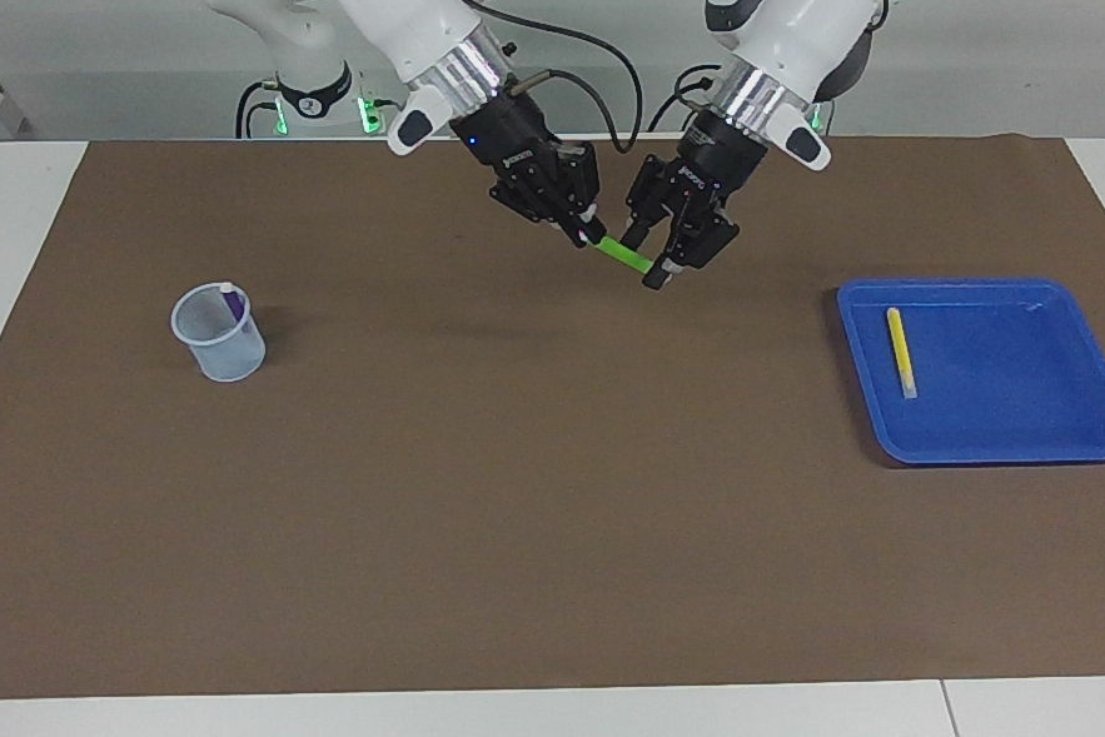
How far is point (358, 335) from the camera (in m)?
1.023
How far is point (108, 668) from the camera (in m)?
0.787
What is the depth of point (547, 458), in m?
0.926
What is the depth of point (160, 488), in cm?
89.7
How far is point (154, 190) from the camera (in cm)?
116.4
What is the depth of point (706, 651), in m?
0.805
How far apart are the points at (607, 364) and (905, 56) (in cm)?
141.1
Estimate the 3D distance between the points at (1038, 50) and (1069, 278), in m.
1.120
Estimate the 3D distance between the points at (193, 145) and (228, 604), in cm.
72.3
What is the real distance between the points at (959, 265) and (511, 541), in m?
0.744
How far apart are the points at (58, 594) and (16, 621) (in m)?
0.042
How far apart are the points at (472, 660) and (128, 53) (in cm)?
167.7
